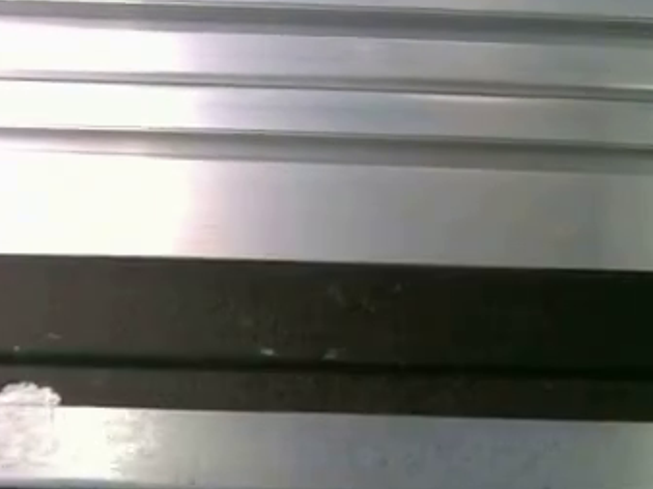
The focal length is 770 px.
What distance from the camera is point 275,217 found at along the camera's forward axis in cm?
24.6

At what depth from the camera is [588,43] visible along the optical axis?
0.782 ft

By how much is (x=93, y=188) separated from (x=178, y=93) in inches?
1.56

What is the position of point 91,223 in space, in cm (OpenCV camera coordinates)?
(-7.2, -0.6, 24.9)

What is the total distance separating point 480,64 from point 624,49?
0.046 metres

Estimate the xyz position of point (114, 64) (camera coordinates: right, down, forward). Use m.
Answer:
(-0.064, -0.055, 0.252)

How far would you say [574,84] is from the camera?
23.8 centimetres

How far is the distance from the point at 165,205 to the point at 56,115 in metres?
0.043

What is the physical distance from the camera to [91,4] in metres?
0.254

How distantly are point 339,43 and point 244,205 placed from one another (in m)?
0.058

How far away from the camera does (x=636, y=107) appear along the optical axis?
23.6 cm

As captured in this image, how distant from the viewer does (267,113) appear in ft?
0.811

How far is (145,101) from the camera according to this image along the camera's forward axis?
0.822 feet

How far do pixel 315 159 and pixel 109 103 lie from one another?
2.60 inches

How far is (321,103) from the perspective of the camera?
246 millimetres

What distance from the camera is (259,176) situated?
9.76 inches

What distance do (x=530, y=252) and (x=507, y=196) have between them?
0.75 inches

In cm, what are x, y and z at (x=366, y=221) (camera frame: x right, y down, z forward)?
(1.3, -0.7, 24.3)
